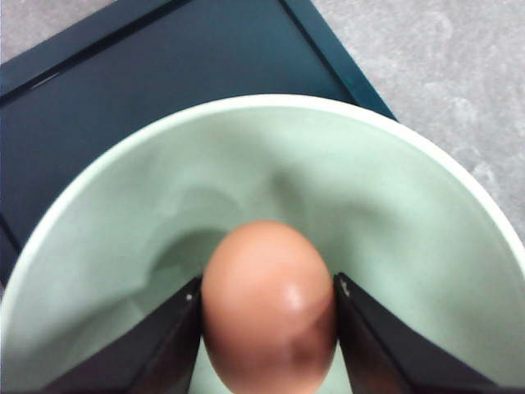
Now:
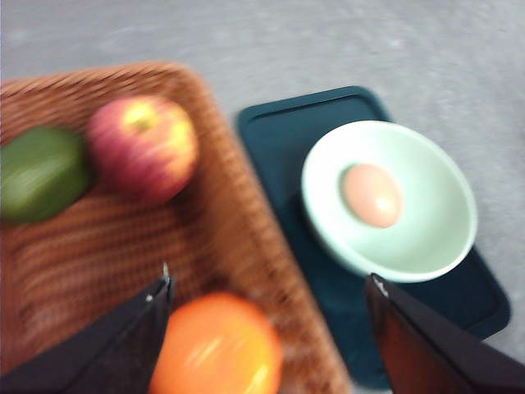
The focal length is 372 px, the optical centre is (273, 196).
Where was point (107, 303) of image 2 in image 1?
out of view
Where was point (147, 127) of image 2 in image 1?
out of view
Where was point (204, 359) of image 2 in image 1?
out of view
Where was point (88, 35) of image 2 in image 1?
out of view
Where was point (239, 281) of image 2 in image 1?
out of view
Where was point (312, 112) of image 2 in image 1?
[122, 52]
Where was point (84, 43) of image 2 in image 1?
out of view
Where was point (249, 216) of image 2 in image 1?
out of view
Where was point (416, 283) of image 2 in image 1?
out of view
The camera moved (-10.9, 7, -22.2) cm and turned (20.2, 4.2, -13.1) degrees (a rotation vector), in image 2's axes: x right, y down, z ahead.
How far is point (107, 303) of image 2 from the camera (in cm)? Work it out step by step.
Same point in image 1: out of view, so can't triangulate
Estimated depth ≈ 26.0 cm
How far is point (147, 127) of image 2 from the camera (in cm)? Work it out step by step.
Same point in image 1: out of view, so can't triangulate
Estimated depth ≈ 25.1 cm
